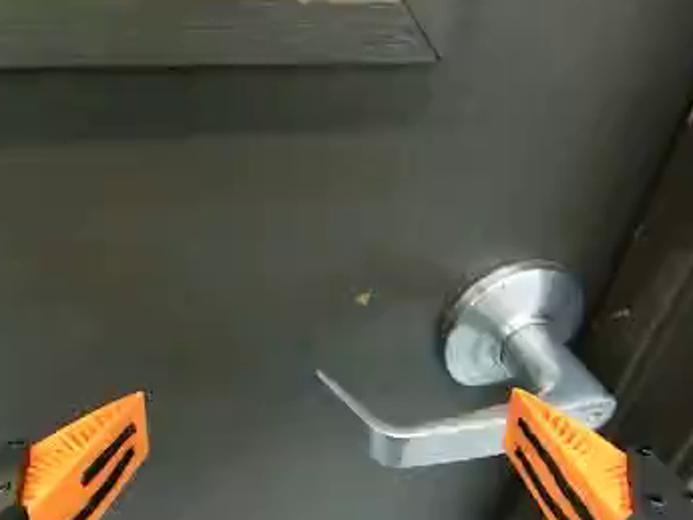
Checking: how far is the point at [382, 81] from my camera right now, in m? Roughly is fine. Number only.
0.19

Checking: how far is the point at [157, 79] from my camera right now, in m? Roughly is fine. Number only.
0.16

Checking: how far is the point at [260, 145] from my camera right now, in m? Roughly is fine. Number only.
0.19

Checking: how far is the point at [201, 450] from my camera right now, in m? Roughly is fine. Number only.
0.26

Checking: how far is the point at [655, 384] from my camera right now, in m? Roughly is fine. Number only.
0.27

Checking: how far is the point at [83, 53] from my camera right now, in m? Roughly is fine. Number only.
0.15

